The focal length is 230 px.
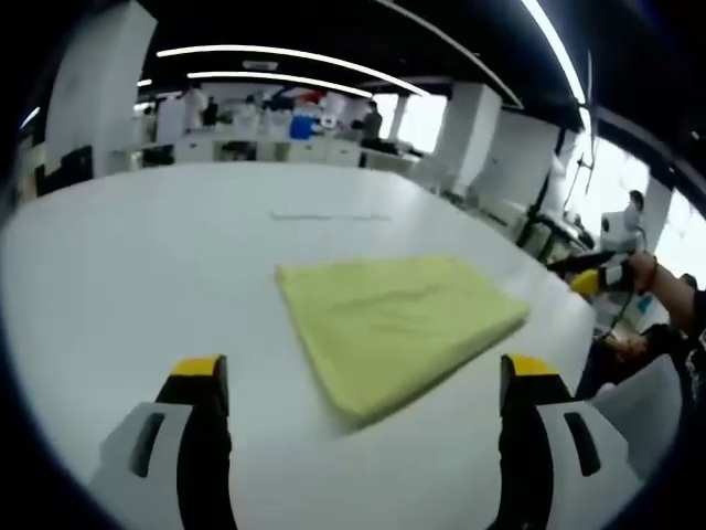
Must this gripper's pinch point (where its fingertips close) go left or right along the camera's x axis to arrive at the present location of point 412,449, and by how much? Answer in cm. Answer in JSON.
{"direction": "right", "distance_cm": 4.5}

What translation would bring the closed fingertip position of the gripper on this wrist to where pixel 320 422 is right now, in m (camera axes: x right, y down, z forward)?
(-0.031, 0.082, 0.032)

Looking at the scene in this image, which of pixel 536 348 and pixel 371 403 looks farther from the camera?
pixel 536 348

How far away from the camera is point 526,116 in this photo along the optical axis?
3096 mm

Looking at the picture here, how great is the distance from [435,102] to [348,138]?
258.9cm

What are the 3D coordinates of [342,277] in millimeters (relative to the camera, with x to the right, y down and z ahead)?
(-27, 25, 327)

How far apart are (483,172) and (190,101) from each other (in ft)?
18.444

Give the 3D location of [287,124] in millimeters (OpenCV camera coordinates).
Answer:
(-768, -1396, 2051)

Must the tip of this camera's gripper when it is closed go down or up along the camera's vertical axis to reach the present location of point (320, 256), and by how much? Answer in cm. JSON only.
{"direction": "up", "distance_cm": 5.5}

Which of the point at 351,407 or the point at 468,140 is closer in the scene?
the point at 351,407

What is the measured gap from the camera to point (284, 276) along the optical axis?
305 mm

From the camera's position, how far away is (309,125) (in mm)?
2156

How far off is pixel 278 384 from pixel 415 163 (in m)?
2.751

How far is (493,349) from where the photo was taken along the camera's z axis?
0.870 ft

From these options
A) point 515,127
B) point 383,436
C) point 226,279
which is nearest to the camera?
point 383,436

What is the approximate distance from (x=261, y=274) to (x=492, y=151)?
502.6 centimetres

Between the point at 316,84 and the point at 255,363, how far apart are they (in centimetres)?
716.8

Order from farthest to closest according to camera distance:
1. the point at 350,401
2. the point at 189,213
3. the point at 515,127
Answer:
the point at 515,127 > the point at 189,213 > the point at 350,401

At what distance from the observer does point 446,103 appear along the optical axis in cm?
430.5

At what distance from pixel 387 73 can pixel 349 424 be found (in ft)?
20.928

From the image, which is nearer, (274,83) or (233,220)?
(233,220)

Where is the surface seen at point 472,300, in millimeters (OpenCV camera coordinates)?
(182, 68, 351)

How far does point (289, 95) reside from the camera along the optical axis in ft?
16.719

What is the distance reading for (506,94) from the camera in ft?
9.913

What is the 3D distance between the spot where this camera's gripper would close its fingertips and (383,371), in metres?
0.111

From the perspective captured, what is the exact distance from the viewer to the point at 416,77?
425.0 centimetres

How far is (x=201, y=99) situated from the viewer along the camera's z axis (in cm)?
254.0
